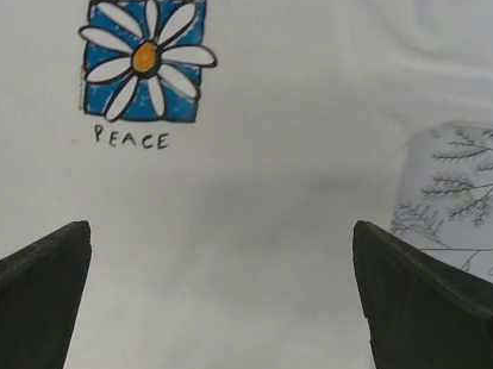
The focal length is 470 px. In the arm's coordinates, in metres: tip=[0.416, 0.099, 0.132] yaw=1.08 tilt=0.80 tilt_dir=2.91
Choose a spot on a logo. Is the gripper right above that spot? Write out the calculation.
Logo: at (145, 54)
Spot straight below the gripper: (276, 186)
Offset right in the image ≈ -0.076 m
Offset up in the image ≈ 0.075 m
Image right, in the arm's axes = (cos(yaw), sin(yaw)) = (cos(1.08), sin(1.08)) = (0.471, 0.882)
Image up, in the arm's axes = (-sin(yaw), cos(yaw)) = (-0.882, 0.471)
Move = offset right × image right + offset up × image up = -0.076 × (0.471, 0.882) + 0.075 × (-0.882, 0.471) = (-0.102, -0.032) m
New position = tip + move = (0.416, 0.099) + (-0.102, -0.032) = (0.314, 0.067) m
Distance to move = √((-0.102)² + (-0.032)²) = 0.107 m
Lined up (within 0.02 m)? 0.107 ≥ 0.02, so no
